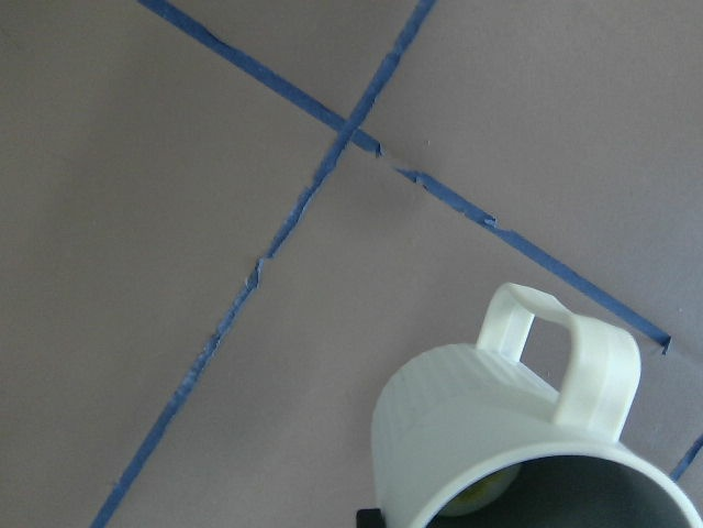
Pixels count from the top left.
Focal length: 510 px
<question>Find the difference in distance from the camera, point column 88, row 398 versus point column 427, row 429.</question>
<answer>20.3 cm</answer>
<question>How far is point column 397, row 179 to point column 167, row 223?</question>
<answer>15.8 cm</answer>
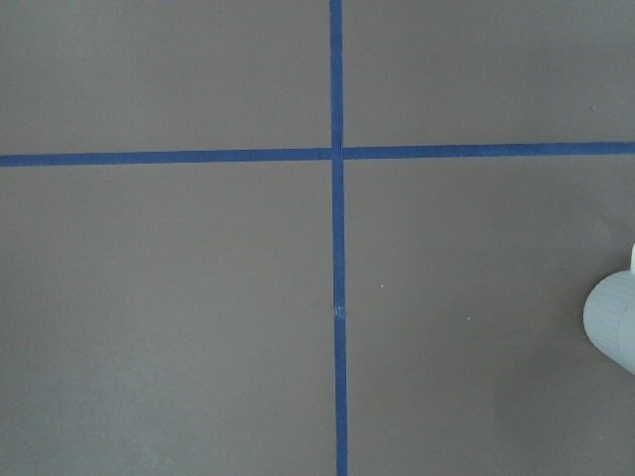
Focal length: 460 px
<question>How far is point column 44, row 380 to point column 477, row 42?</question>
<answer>47.7 cm</answer>
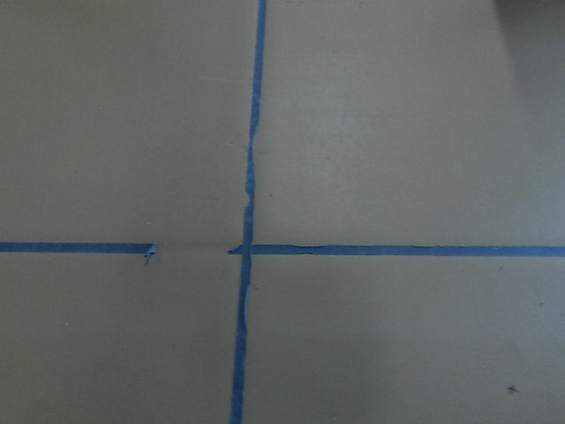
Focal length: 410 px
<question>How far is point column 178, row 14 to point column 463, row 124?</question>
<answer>36.3 cm</answer>
